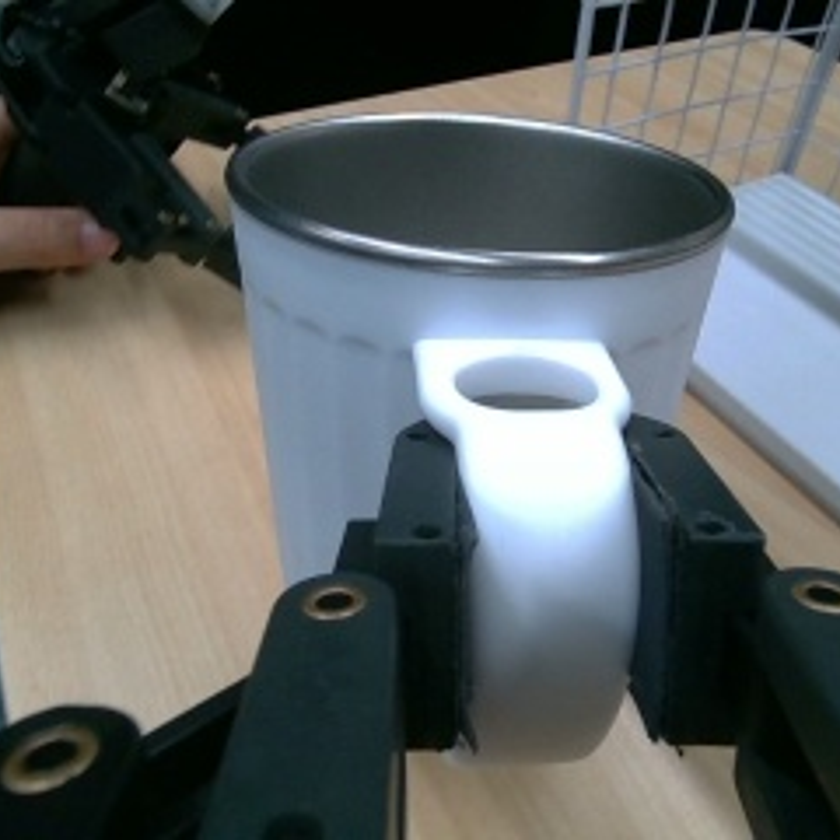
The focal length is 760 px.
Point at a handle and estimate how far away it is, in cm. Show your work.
Position in the image: (547, 393)
Opposite edges: (518, 341), (562, 759)
Size in pixels = √((562 − 518)² + (759 − 341)²) = 420 px
Actual size ≈ 4.9 cm
Depth = focal length × actual size ÷ size in pixels = 760 × 4.9 ÷ 420 = 8.9 cm
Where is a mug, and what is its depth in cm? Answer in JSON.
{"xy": [512, 288], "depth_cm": 9.2}
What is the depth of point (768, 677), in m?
0.07
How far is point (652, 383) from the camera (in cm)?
11.6
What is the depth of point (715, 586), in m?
0.07
